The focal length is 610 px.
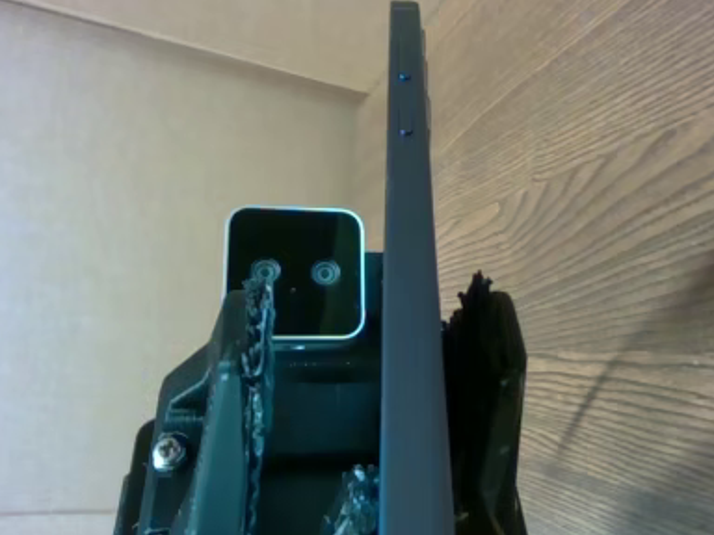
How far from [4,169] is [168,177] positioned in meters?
0.20

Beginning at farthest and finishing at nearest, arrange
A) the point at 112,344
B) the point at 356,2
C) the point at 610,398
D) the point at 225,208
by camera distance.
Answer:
the point at 225,208 → the point at 112,344 → the point at 356,2 → the point at 610,398

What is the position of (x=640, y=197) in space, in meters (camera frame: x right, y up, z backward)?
(0.159, 0.039, -0.322)

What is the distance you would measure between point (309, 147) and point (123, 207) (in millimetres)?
286

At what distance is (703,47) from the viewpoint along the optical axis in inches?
11.34

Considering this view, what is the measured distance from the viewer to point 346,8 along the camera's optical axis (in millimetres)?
708

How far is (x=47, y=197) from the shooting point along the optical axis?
860mm

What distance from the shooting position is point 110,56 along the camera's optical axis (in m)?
0.91

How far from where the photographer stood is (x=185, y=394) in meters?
0.14

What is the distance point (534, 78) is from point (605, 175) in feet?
0.41

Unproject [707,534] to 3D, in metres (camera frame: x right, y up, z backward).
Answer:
(0.162, -0.124, -0.257)

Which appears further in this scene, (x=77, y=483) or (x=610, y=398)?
(x=77, y=483)

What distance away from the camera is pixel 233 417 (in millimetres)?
109

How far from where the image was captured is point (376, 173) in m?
0.79

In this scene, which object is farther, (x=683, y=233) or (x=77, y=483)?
(x=77, y=483)

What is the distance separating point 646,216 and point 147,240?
729 millimetres

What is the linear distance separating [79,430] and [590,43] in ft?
2.54

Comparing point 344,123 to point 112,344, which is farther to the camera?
point 344,123

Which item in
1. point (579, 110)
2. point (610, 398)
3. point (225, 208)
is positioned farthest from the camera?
point (225, 208)

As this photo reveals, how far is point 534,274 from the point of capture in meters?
0.42

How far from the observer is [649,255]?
0.31 m

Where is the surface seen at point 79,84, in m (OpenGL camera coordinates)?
(-0.378, 0.252, -0.889)

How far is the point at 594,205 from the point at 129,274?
2.276ft
